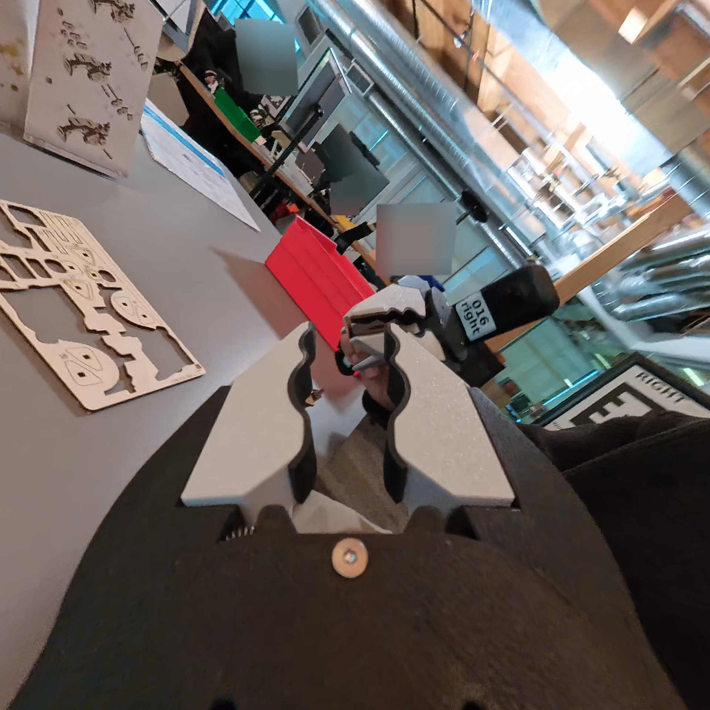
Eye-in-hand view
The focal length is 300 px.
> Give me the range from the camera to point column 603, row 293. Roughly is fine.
345 centimeters
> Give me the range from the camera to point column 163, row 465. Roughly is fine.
7 centimeters
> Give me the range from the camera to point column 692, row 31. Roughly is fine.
210 centimeters
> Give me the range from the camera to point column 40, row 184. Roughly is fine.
24 centimeters
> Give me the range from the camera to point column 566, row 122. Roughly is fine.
313 centimeters
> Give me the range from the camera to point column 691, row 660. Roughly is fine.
16 centimeters
